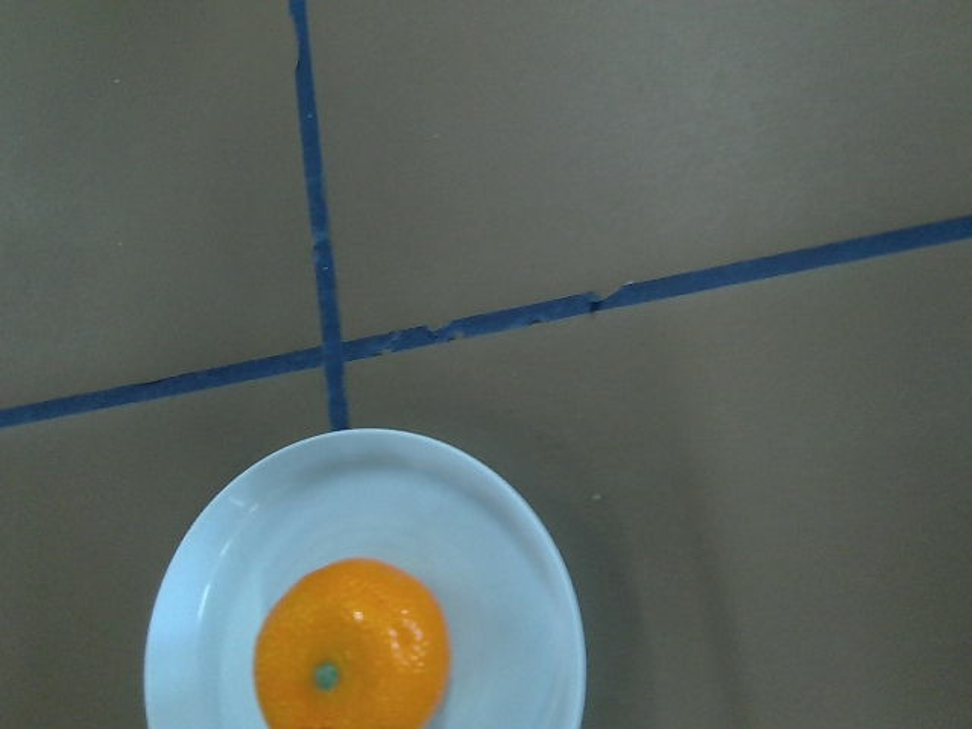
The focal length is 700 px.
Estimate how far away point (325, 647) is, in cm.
25.6
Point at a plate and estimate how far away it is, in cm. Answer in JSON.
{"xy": [397, 497], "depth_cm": 31.3}
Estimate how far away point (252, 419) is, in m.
0.339
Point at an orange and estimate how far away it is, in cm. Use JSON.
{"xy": [353, 646], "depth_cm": 25.4}
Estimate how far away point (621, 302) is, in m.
0.319
